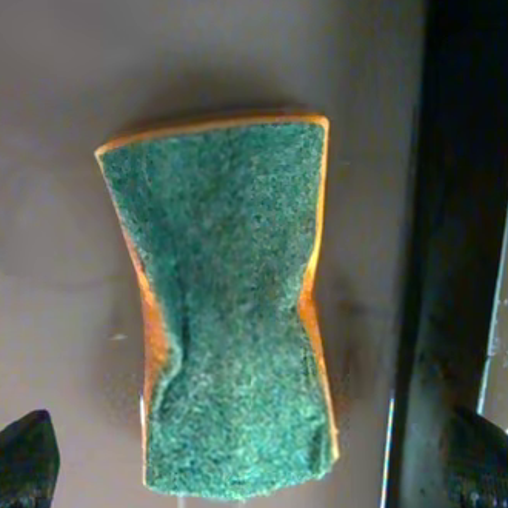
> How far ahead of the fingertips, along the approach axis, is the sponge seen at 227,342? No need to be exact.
0.03 m.
